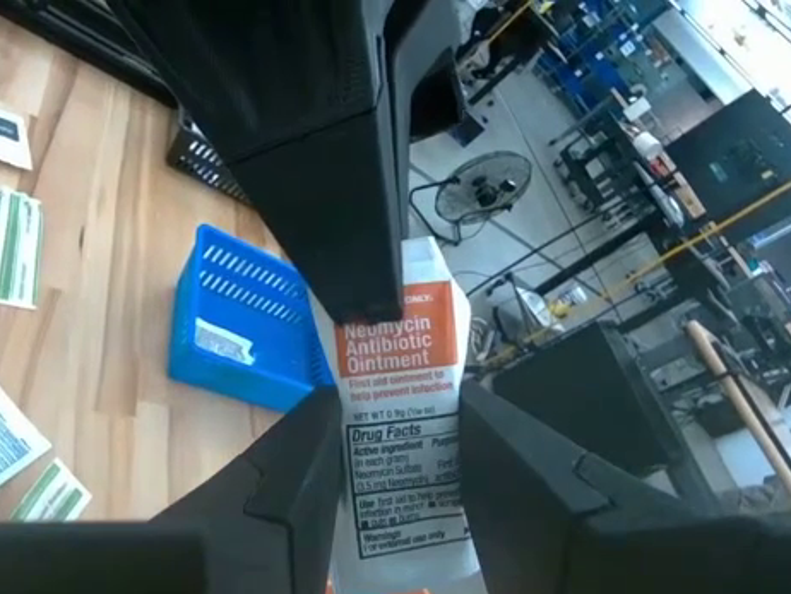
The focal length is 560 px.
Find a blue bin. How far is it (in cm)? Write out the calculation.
Location: (240, 291)
Endpoints: (234, 396), (277, 259)
Size in pixels = sqrt((277 - 234)**2 + (396 - 259)**2) = 144 px
Actual size ~ 11.5 cm
Distance from the camera = focal length * actual size / size in pixels = 560 * 11.5 / 144 = 44.7 cm
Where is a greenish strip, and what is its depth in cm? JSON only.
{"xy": [50, 473], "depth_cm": 30.0}
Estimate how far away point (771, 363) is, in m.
2.418
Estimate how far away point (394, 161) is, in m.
0.102
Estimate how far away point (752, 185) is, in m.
2.193
